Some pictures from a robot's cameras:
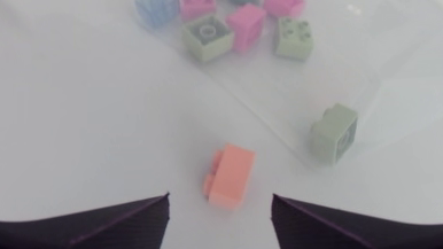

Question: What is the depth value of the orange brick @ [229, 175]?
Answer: about 14.5 cm

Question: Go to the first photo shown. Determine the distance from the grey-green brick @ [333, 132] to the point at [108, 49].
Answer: about 20.3 cm

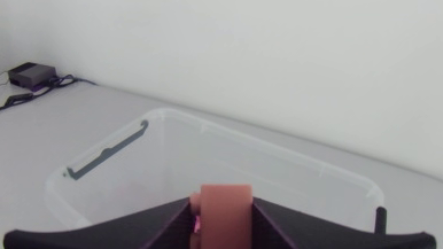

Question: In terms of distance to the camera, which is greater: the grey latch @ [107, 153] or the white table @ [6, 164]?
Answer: the white table

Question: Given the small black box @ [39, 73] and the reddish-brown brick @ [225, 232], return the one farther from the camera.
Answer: the small black box

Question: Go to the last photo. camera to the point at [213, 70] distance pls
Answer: about 63.6 cm

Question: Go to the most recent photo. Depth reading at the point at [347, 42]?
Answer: about 48.3 cm

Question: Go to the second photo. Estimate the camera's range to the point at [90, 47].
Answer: about 75.3 cm

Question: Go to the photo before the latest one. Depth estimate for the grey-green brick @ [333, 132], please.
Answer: about 16.0 cm

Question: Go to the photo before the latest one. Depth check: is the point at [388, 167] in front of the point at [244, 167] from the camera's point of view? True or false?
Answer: false

